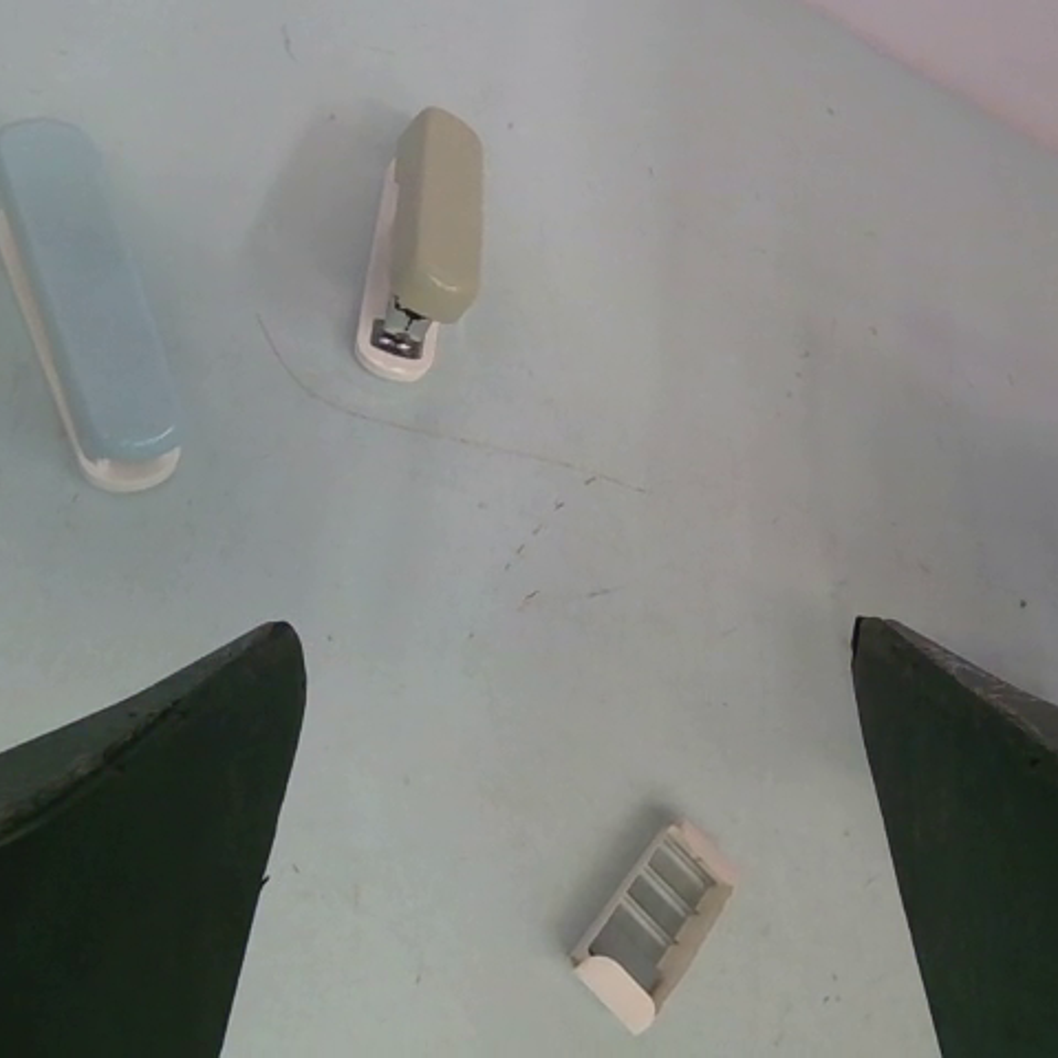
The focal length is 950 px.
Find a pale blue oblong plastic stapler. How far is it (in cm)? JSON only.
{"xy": [58, 241], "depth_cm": 26.9}
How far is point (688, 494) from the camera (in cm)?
40.3
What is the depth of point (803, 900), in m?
0.354
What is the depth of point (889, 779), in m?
0.133
